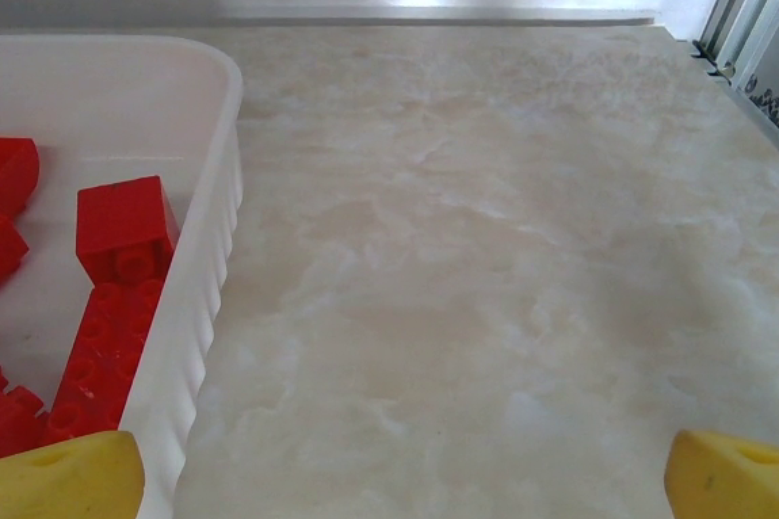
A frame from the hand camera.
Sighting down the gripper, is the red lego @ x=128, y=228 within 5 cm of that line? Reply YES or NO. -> NO
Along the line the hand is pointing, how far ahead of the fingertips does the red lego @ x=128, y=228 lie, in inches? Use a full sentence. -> Looking down the gripper's axis, the fingertips are behind the red lego @ x=128, y=228 by 4.6 in.
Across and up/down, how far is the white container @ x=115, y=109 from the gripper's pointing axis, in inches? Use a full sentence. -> Aligning the claw with the white container @ x=115, y=109 in the tool frame takes 5.4 in to the left and 1.0 in up.
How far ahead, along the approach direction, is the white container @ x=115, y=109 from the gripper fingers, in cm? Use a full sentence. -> The forward offset of the white container @ x=115, y=109 from the gripper's fingertips along the tool axis is 19.0 cm.
